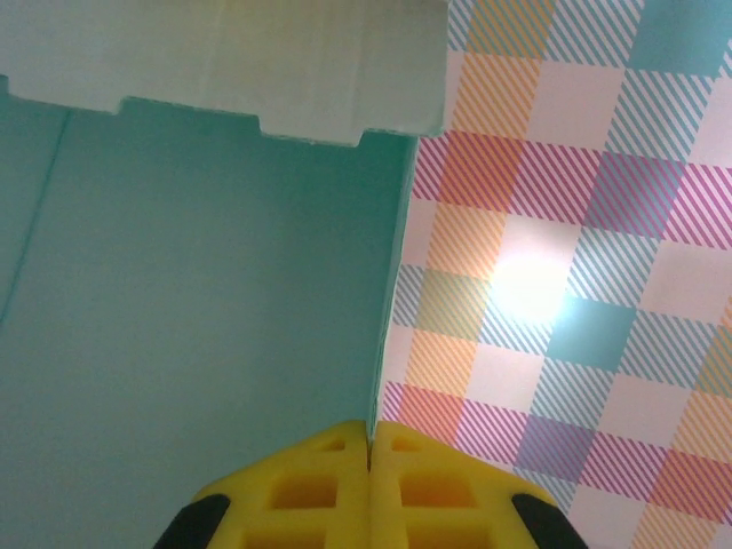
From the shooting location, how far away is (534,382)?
0.600 m

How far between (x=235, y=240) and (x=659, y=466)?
0.672 metres

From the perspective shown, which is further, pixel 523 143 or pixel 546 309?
pixel 546 309

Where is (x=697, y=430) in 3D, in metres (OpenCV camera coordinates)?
(0.426, 0.195, 0.563)

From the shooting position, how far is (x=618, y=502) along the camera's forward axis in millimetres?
614

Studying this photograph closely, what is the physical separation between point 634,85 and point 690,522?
566 mm

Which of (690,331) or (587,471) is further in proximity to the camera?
(587,471)

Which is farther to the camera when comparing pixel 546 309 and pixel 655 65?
pixel 546 309

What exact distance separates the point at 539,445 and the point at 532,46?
1.679 feet

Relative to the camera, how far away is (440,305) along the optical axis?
60.4 cm

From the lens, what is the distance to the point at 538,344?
23.05 inches

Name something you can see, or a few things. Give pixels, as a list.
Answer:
- paper box (206,309)

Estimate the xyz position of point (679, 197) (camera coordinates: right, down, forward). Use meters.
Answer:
(0.361, -0.089, 0.504)

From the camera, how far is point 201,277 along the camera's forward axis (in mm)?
145

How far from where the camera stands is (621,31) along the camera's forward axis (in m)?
0.478

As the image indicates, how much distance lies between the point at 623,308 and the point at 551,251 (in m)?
0.113

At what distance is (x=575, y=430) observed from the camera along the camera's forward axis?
60.3 centimetres

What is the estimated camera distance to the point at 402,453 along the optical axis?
0.076 meters
